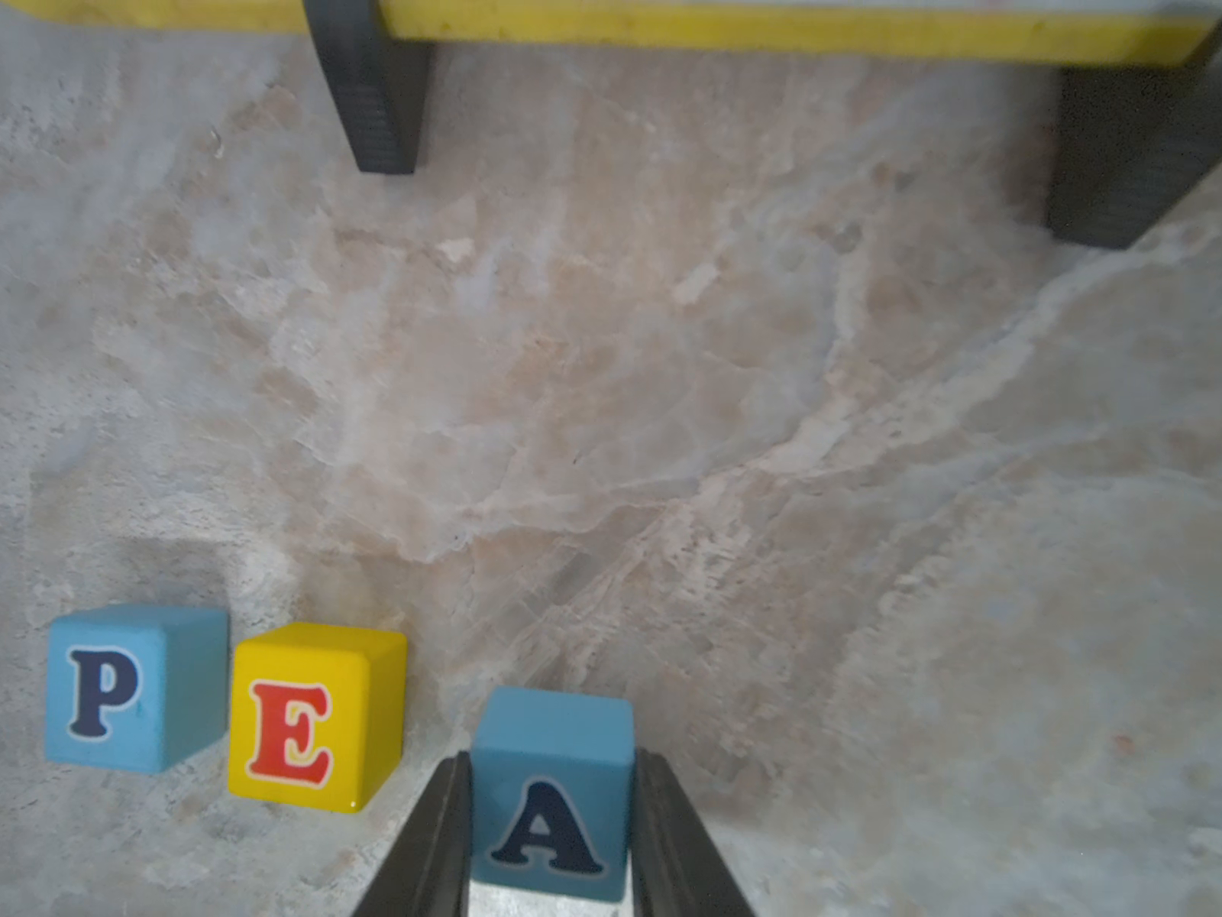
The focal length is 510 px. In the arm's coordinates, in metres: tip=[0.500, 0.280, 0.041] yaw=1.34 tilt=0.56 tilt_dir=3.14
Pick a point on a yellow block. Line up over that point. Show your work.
Yellow block: at (1039, 36)
Spot straight below the gripper: (555, 775)
Gap right in the picture ≈ 0.080 m
Gap up in the picture ≈ 0.117 m
Picture right, in the arm's axes = (cos(yaw), sin(yaw)) = (cos(1.34), sin(1.34)) = (0.229, 0.973)
Picture up, in the arm's axes = (-sin(yaw), cos(yaw)) = (-0.973, 0.229)
Move = gap right · picture right + gap up · picture up = 0.080 · (0.229, 0.973) + 0.117 · (-0.973, 0.229) = (-0.096, 0.105) m
Goal = tip + move = (0.500, 0.280) + (-0.096, 0.105) = (0.404, 0.385) m
Length of the move = √((-0.096)² + 0.105²) = 0.142 m
Lined up before the move (within 0.02 m)? 0.142 ≥ 0.02, so no
